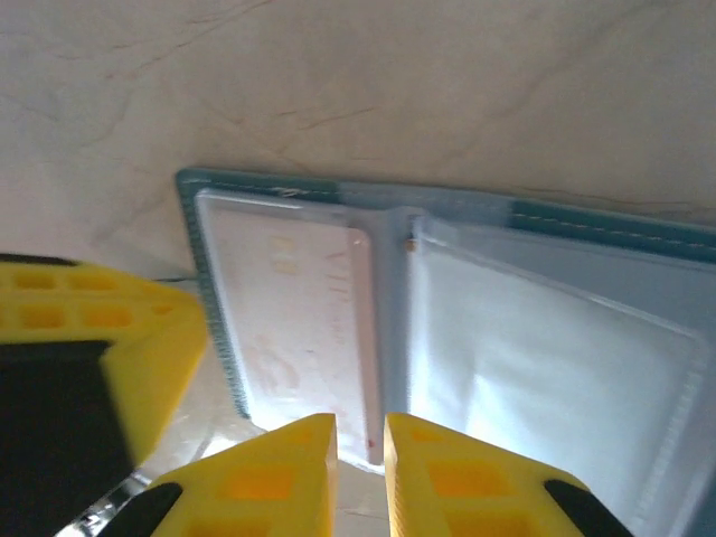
how far is the spot at (x=394, y=423) from the spot at (x=460, y=379) in real life Answer: About 34 millimetres apart.
In this photo, does the spot at (x=639, y=179) lie less than 60 millimetres from the point the shot was taken from? Return a boolean. Answer: false
I'd like the distance from the camera to the spot at (x=394, y=423). Answer: It's 83 millimetres away.
What distance is there between the spot at (x=639, y=179) and the spot at (x=636, y=48)? Answer: Best guess: 23 millimetres.
Which of the spot at (x=255, y=152) or the spot at (x=636, y=48) is the shorter distance from the camera? Answer: The spot at (x=636, y=48).
what is distance of the spot at (x=194, y=158) to the camera Answer: Looks like 134 millimetres.
Estimate the distance between the camera and the spot at (x=460, y=379). Answer: I'd say 111 millimetres.
